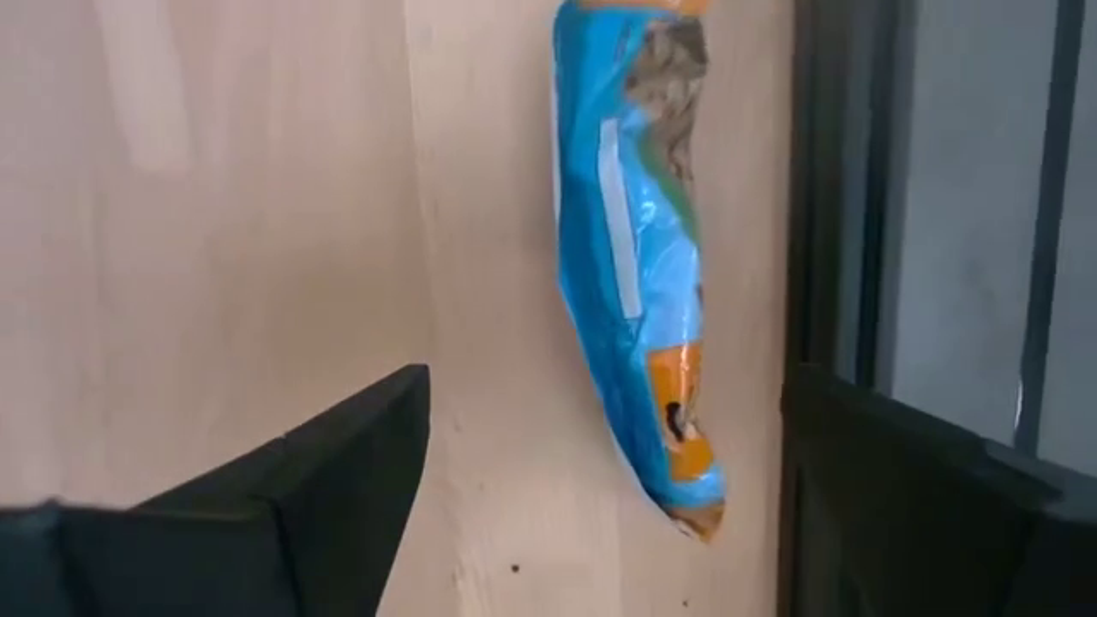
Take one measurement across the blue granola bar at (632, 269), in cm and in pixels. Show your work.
Real span ≈ 3.3 cm
Edges: (557, 272), (700, 267)
Span in the image = √((700 − 557)² + (272 − 267)²) = 143 px
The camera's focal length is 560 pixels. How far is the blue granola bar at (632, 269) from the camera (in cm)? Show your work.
Distance = focal length × real span / span in the image = 560 × 3.3 / 143 = 12.9 cm
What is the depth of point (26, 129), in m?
0.110
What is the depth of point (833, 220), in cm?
14.3
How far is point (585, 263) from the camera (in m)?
0.118
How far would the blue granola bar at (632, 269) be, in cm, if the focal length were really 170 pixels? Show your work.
Distance = focal length × real span / span in the image = 170 × 3.3 / 143 = 3.9 cm
